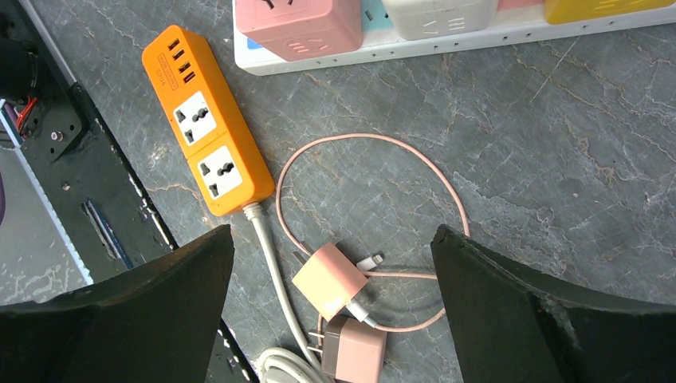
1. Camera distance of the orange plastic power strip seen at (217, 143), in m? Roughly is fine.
approximately 0.27 m
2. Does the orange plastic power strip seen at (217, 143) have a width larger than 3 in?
no
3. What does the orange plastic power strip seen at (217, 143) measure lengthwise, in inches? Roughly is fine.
approximately 6 in
